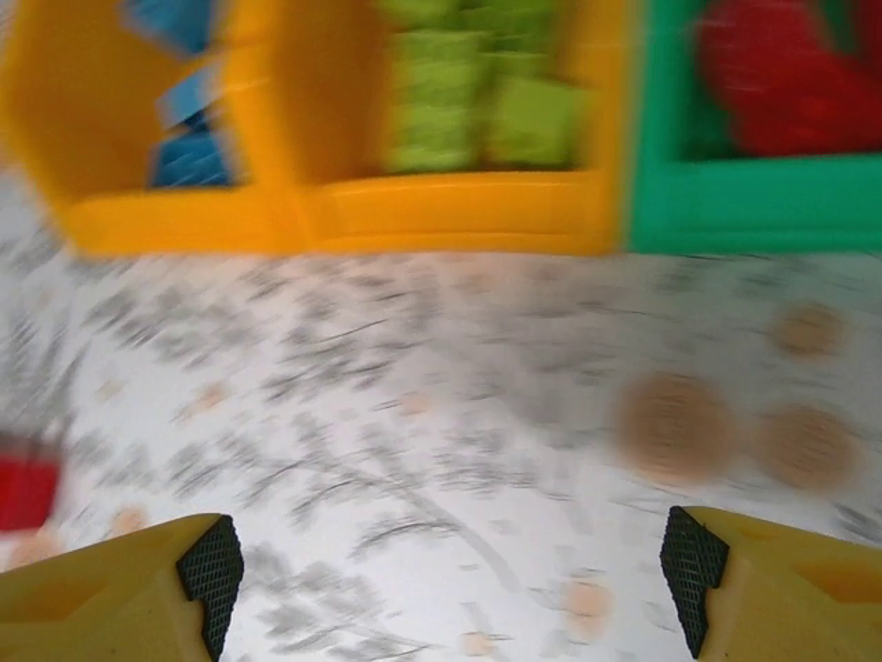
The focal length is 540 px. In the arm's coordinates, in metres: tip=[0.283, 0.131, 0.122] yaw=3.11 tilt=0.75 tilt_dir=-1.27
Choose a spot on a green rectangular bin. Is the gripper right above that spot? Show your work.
Green rectangular bin: pixel (706, 199)
Where the gripper would land: (535, 503)
Offset right in the picture ≈ 0.061 m
Offset up in the picture ≈ 0.086 m
Picture right, in the arm's axes = (cos(yaw), sin(yaw)) = (cos(3.11), sin(3.11)) = (-1.000, 0.032)
Picture up, in the arm's axes = (-sin(yaw), cos(yaw)) = (-0.032, -1.000)
Move = offset right × picture right + offset up × picture up = 0.061 × (-1.000, 0.032) + 0.086 × (-0.032, -1.000) = (-0.064, -0.084) m
Goal = tip + move = (0.283, 0.131) + (-0.064, -0.084) = (0.219, 0.047) m
Length of the move = √((-0.064)² + (-0.084)²) = 0.106 m
Lined up (within 0.02 m)? 0.106 ≥ 0.02, so no
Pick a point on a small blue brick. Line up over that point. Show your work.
Small blue brick: pixel (190, 159)
Where the gripper would land: (535, 503)
Offset right in the picture ≈ -0.144 m
Offset up in the picture ≈ 0.151 m
Picture right, in the arm's axes = (cos(yaw), sin(yaw)) = (cos(3.11), sin(3.11)) = (-1.000, 0.032)
Picture up, in the arm's axes = (-sin(yaw), cos(yaw)) = (-0.032, -1.000)
Move = offset right × picture right + offset up × picture up = -0.144 × (-1.000, 0.032) + 0.151 × (-0.032, -1.000) = (0.139, -0.156) m
Goal = tip + move = (0.283, 0.131) + (0.139, -0.156) = (0.422, -0.025) m
Length of the move = √(0.139² + (-0.156)²) = 0.209 m
Lined up to begin with (within 0.02 m)? 0.209 ≥ 0.02, so no
